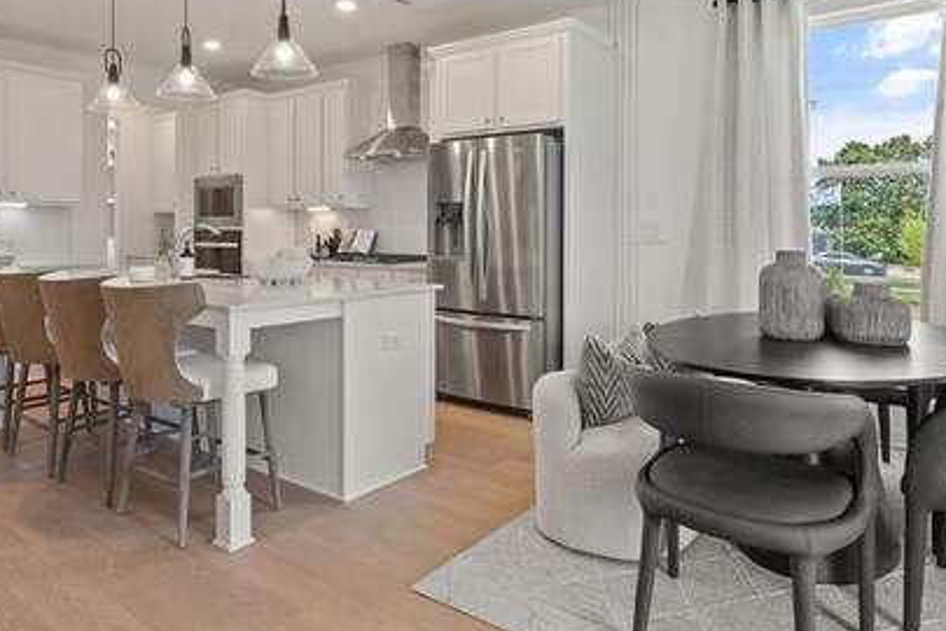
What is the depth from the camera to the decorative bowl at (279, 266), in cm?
342.2
